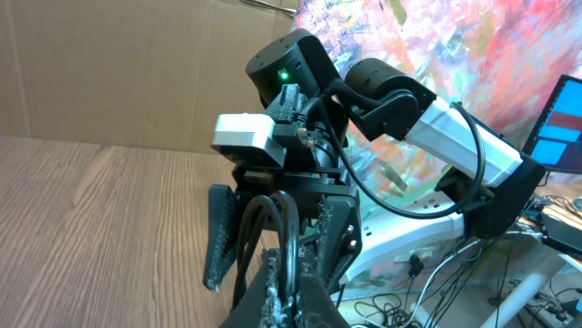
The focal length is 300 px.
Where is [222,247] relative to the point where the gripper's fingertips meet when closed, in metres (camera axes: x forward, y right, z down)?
(0.132, -0.053, 0.030)

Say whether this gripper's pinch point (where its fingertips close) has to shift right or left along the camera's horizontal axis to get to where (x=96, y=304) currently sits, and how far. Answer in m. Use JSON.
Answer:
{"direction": "left", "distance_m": 0.293}

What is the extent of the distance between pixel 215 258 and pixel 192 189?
21.56 inches

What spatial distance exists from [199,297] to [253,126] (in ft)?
1.371

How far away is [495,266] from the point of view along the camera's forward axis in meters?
1.798

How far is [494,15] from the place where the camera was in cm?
91.7

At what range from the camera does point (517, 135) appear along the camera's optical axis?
1.237 m

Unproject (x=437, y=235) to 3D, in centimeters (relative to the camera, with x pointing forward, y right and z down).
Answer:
(40.7, 20.2, 9.8)

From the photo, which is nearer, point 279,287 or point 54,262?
point 279,287

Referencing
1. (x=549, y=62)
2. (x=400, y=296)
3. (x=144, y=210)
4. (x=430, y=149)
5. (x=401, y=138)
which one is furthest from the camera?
(x=400, y=296)

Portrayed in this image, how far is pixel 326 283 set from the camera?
0.207m

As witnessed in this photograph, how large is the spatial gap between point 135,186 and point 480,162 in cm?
68.3

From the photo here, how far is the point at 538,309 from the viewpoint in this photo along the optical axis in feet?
6.203

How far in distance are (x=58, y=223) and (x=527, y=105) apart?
154.0 cm

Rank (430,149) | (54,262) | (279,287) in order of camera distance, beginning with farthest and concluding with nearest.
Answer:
(54,262)
(430,149)
(279,287)

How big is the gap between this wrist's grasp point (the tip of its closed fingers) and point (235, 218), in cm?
16.1

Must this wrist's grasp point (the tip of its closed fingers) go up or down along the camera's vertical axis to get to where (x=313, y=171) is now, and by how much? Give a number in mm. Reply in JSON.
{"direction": "up", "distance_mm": 28}

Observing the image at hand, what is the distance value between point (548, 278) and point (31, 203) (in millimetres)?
1661

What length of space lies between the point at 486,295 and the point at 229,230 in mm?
2257

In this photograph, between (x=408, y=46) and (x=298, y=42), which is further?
(x=408, y=46)

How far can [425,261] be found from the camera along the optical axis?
1563 millimetres

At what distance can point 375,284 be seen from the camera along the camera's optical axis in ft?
5.184

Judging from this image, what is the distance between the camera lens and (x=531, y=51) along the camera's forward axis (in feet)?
3.374

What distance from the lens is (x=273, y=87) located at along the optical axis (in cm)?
25.8

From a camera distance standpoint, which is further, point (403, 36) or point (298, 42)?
point (403, 36)

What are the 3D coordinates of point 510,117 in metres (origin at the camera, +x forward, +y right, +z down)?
(1.167, 0.872, -0.189)

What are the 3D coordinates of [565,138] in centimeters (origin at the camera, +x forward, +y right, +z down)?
(113.7, 106.2, -9.9)
